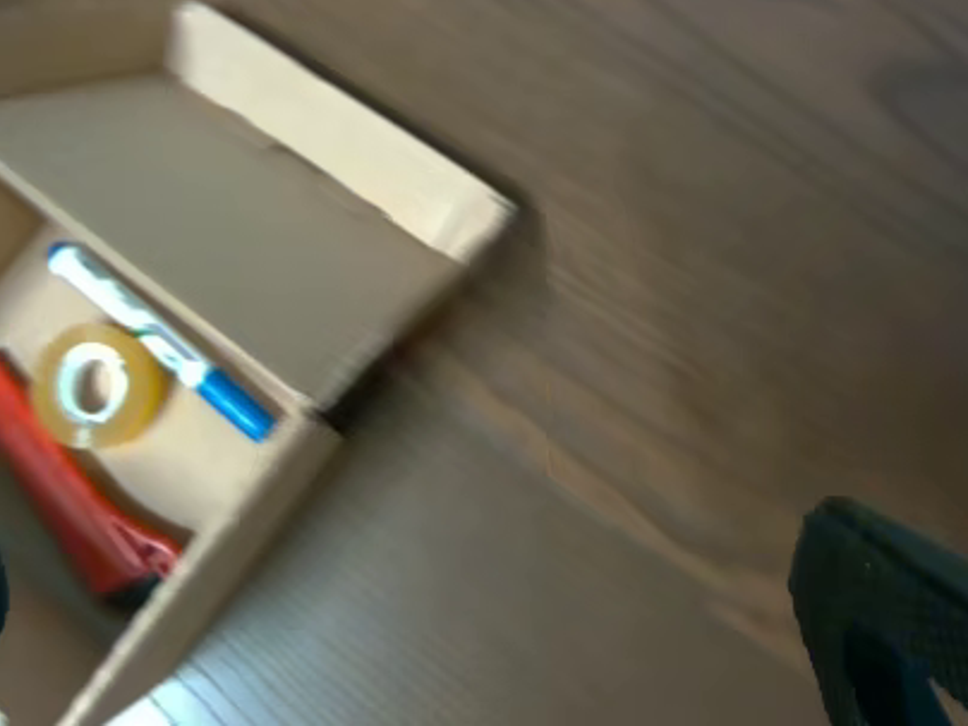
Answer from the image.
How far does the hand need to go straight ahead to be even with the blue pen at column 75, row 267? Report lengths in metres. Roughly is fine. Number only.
0.27

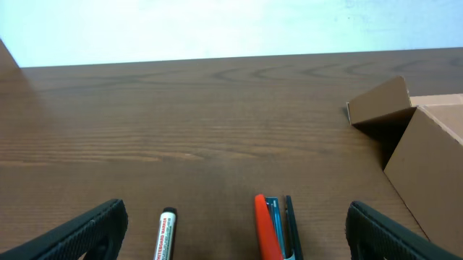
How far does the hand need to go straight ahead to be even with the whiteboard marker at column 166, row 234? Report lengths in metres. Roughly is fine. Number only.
0.09

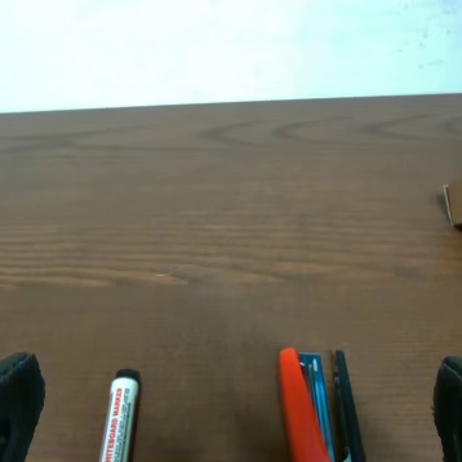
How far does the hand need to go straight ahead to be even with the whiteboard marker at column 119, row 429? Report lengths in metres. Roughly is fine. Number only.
0.09

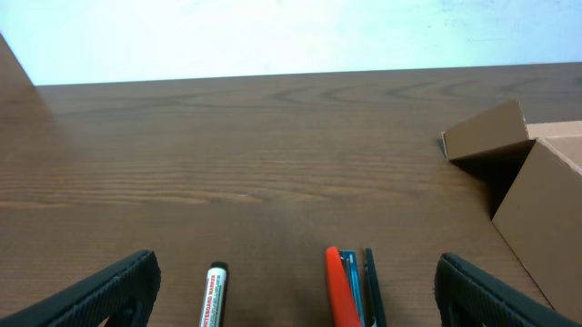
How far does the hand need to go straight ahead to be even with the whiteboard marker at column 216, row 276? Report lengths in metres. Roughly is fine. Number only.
0.11

